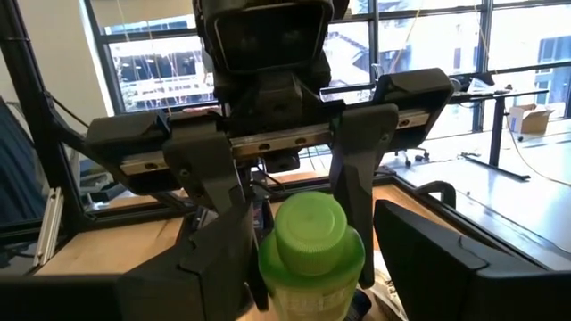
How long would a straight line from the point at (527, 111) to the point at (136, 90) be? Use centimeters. 467.3 centimeters
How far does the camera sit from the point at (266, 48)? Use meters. 0.138 meters
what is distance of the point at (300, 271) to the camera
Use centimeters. 9.1 centimeters
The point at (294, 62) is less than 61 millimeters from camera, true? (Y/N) N
